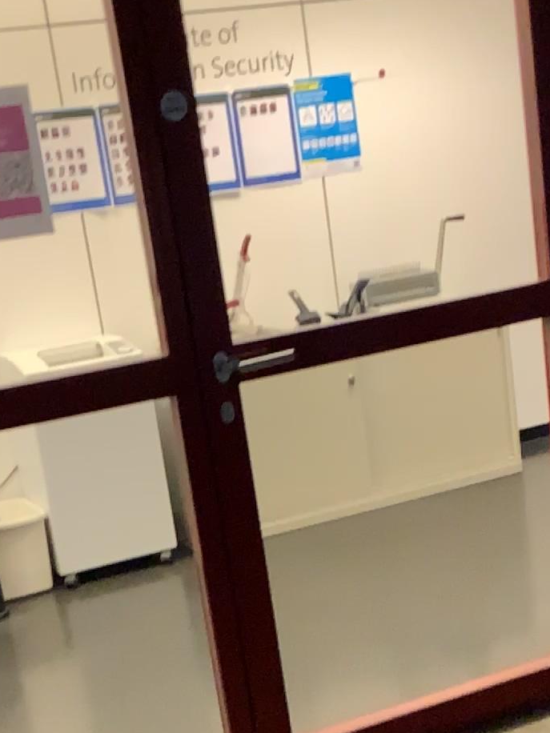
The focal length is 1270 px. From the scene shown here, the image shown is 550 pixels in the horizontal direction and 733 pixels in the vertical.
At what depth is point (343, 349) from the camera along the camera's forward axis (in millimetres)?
3152

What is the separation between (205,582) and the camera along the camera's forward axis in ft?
9.32

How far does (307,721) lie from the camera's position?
3.29 meters

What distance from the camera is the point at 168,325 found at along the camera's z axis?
2.82 meters

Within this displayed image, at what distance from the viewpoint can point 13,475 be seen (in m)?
4.88

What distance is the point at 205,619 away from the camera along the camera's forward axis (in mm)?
2852

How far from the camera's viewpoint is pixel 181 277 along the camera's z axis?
2810 mm

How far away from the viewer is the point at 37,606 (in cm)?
483

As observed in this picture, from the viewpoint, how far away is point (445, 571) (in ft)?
15.0
